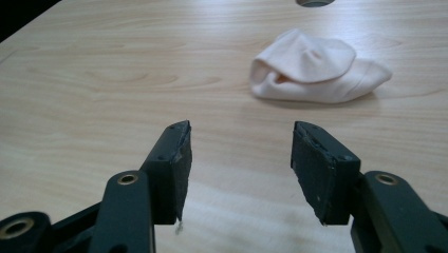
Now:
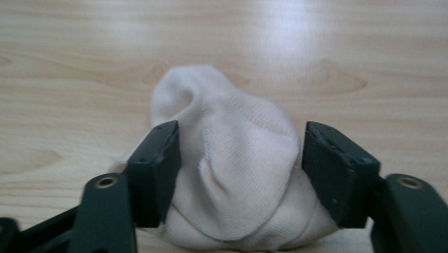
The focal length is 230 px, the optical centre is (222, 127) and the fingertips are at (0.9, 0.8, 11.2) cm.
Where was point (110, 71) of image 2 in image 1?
[241, 44]
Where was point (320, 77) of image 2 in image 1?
[369, 42]
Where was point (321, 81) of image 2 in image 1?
[370, 43]
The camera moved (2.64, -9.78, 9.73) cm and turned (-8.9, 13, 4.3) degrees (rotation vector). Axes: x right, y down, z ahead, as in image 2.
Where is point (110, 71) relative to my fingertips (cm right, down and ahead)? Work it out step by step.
Same point in image 1: (241, 44)
Lens distortion: small
Without the rotation = (241, 44) rotated by (8.9, -13, -4.3) degrees = (180, 0)
Disparity in y = 0 - 71 = -71 px
Pixels from centre = 0 - 127 = -127 px
Depth = (focal length × move down - pixels from centre × move ahead) / disparity = (230 × (-9.78) - (-127) × 9.73) / (-71) = (-2249.4 - (-1235.71)) / (-71) = -1013.69 / (-71) = 14.3 cm
Right of the camera = (x - centre x) × depth / focal length = (110 - 222) × 14.3 / 230 = -7.0 cm
Down from the camera = (y - centre y) × depth / focal length = (71 - 127) × 14.3 / 230 = -3.5 cm
Offset = (right, down, depth) - fingertips = (-7.0, -3.5, 14.3) - (0.9, 0.8, 11.2) = (-7.9, -4.3, 3.1) cm
Between the fingers? no
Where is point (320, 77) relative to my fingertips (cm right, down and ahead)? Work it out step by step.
Same point in image 1: (369, 42)
Lens distortion: small
Without the rotation = (369, 42) rotated by (8.9, -13, -4.3) degrees = (304, 2)
Disparity in y = 2 - 77 = -75 px
Pixels from centre = 2 - 127 = -125 px
Depth = (focal length × move down - pixels from centre × move ahead) / disparity = (230 × (-9.78) - (-125) × 9.73) / (-75) = (-2249.4 - (-1216.25)) / (-75) = -1033.15 / (-75) = 13.8 cm
Right of the camera = (x - centre x) × depth / focal length = (320 - 222) × 13.8 / 230 = 5.9 cm
Down from the camera = (y - centre y) × depth / focal length = (77 - 127) × 13.8 / 230 = -3.0 cm
Offset = (right, down, depth) - fingertips = (5.9, -3.0, 13.8) - (0.9, 0.8, 11.2) = (5.0, -3.8, 2.6) cm
Between the fingers? no
